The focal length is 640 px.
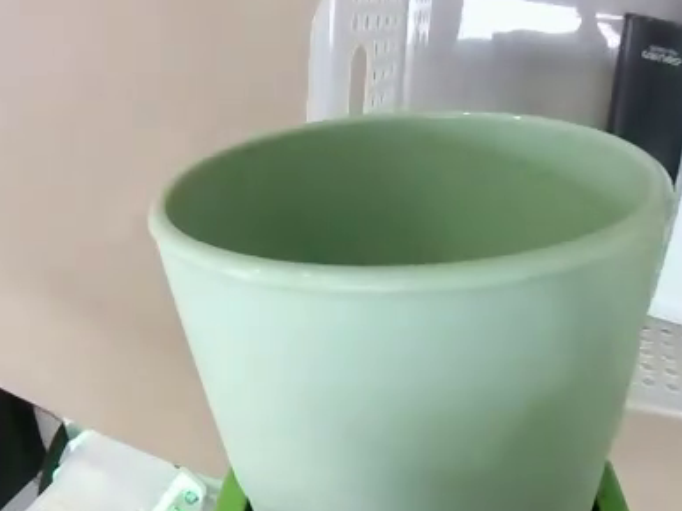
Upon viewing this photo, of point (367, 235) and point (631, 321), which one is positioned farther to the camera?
point (367, 235)

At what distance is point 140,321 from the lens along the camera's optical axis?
0.464m

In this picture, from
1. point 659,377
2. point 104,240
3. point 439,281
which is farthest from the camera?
point 104,240

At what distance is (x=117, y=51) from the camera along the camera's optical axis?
1.233 feet

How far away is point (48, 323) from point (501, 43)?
1.428 ft

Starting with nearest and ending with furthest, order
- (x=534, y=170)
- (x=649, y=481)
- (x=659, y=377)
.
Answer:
(x=534, y=170) < (x=659, y=377) < (x=649, y=481)

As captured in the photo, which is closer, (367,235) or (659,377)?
(367,235)

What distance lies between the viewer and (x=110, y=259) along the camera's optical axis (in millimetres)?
453

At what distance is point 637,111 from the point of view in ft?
0.751

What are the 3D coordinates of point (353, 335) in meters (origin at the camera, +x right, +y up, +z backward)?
(0.001, -0.009, -0.068)

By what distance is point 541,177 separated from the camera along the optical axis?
11.5 cm

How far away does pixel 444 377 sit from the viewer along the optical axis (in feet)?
0.226

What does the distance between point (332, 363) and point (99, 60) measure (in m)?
0.376

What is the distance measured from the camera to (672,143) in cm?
22.4

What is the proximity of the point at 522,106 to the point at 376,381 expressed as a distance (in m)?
0.251

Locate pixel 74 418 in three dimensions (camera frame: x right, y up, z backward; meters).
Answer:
(-0.256, -0.152, -0.565)

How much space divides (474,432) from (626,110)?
202mm

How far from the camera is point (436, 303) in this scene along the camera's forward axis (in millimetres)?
64

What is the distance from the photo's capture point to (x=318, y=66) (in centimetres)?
25.2

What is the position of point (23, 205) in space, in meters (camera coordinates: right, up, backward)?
(-0.254, 0.042, -0.472)

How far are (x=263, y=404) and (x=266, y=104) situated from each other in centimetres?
28.9

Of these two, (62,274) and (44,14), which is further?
(62,274)

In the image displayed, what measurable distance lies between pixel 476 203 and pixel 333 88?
0.145 metres
